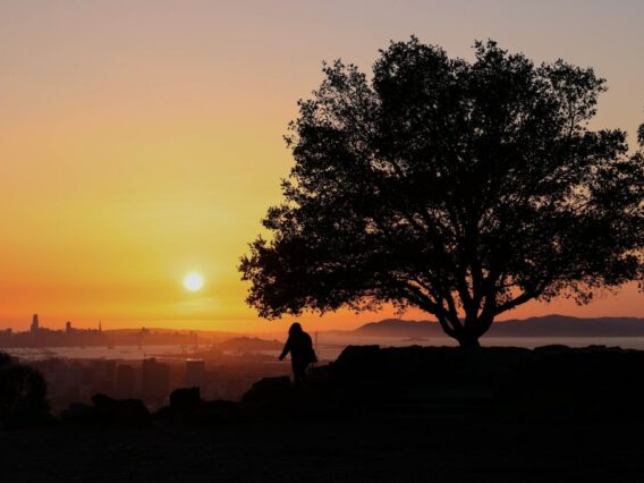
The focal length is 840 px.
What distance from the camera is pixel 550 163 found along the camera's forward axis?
36.6 meters

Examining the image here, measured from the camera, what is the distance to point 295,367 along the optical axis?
98.2 feet

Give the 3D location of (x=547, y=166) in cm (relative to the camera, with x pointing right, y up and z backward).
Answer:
(975, 327, -3654)

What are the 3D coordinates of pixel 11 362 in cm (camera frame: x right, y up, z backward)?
(-1963, -764, -5327)

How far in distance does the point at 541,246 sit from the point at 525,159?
382 centimetres

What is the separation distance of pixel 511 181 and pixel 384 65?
783cm

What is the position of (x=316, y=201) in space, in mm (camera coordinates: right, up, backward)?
(-228, 1805, -37781)

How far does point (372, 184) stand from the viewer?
37.3m

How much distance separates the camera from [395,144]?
36982mm

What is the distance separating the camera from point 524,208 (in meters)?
35.5

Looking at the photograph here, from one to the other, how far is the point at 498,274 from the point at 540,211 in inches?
128

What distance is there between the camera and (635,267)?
3702 centimetres

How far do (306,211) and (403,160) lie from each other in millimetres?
4851

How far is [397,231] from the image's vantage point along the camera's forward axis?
36.5 metres

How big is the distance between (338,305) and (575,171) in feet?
39.4

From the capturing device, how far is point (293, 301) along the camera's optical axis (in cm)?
3806

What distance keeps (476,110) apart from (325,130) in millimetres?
6789

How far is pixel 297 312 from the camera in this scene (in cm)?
3853
